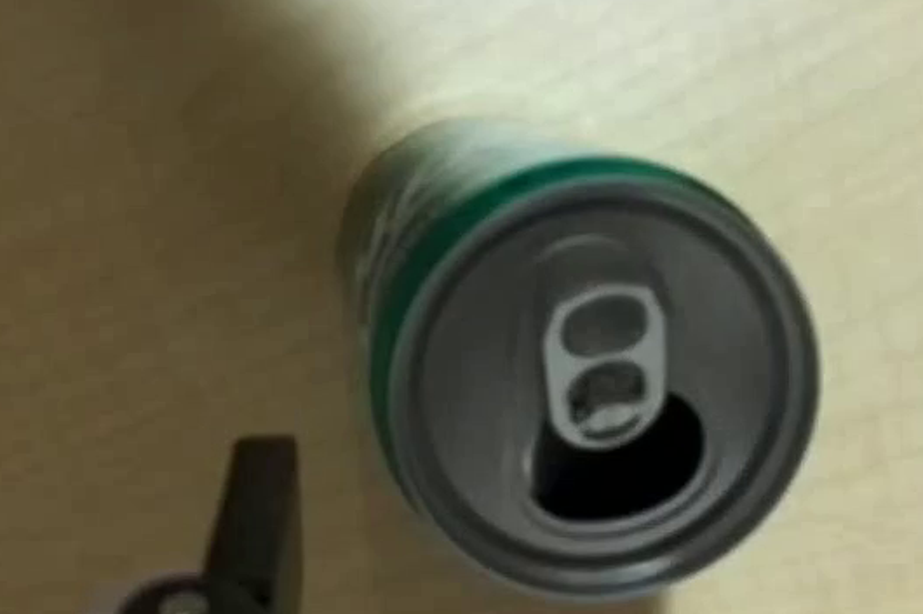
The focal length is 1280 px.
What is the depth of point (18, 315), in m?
0.247
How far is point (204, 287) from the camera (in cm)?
24.9
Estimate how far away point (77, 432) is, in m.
0.253
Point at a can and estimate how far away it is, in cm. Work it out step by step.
Location: (580, 310)
Edge pixels: (511, 582), (619, 157)
Apparent span = √((619 - 511)² + (582 - 157)²) = 439 px
True span ≈ 5.5 cm
Depth = focal length × true span / apparent span = 1280 × 5.5 / 439 = 16.0 cm
